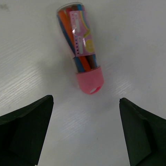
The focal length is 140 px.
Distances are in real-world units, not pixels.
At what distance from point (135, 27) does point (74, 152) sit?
10.38 inches

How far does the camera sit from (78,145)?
0.261 m

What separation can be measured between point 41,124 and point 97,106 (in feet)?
0.491

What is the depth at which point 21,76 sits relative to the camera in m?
0.224

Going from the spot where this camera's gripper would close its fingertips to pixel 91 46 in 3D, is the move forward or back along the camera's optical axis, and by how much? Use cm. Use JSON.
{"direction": "forward", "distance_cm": 4.9}

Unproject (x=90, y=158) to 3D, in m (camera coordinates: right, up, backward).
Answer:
(0.014, -0.152, -0.270)

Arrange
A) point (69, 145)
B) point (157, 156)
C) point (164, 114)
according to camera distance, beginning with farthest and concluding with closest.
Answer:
point (164, 114) → point (69, 145) → point (157, 156)

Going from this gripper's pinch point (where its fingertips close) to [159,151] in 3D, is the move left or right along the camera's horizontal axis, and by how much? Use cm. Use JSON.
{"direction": "right", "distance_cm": 3.4}

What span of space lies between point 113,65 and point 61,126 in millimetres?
146

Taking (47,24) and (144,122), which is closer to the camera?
(144,122)

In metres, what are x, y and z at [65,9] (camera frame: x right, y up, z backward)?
(-0.024, 0.101, -0.186)

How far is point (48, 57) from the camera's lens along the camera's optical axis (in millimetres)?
225

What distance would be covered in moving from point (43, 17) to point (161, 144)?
0.736 ft

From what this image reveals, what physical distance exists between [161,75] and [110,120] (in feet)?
0.449

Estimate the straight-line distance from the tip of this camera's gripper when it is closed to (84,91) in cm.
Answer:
7.2

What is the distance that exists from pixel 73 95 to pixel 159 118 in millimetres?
173

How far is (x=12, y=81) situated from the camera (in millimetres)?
222

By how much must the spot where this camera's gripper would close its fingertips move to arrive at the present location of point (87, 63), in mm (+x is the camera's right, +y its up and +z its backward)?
(4, 47, -52)

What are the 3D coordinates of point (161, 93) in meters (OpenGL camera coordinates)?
(0.164, -0.022, -0.274)

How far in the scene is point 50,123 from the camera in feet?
0.800

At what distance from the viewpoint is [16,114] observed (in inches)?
3.60

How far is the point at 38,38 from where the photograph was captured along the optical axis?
0.218 meters

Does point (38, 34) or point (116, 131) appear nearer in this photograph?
point (38, 34)

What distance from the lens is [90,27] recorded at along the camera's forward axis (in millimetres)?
228

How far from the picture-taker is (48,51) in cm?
22.4

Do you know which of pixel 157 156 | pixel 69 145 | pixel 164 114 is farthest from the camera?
pixel 164 114

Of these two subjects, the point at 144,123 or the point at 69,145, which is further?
the point at 69,145
